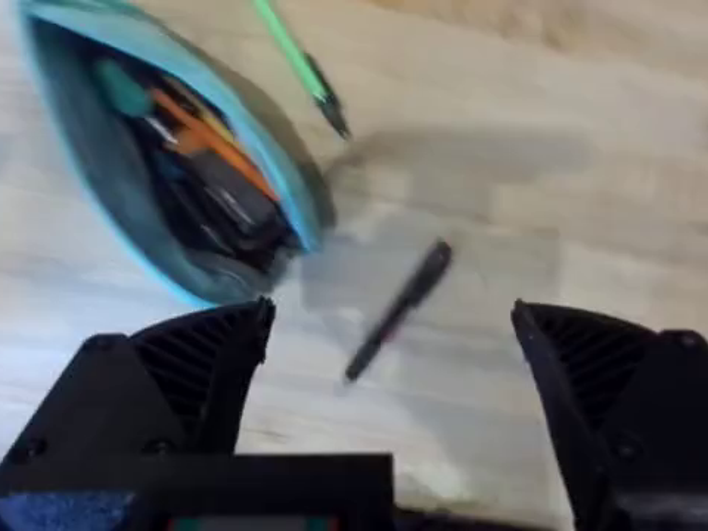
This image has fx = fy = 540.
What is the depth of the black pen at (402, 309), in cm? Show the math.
Real span ≈ 13.1 cm
Edge pixels: (350, 382), (448, 246)
Span in pixels = √((448 − 350)² + (382 − 246)²) = 168 px
Depth = focal length × real span / span in pixels = 540 × 13.1 / 168 = 42.1 cm
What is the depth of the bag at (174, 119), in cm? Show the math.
Real span ≈ 9.7 cm
Edge pixels: (90, 191), (222, 80)
Span in pixels = √((222 − 90)² + (191 − 80)²) = 172 px
Depth = focal length × real span / span in pixels = 540 × 9.7 / 172 = 30.5 cm
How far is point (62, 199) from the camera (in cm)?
39.2
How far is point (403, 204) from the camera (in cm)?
40.5
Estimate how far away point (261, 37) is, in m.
0.379
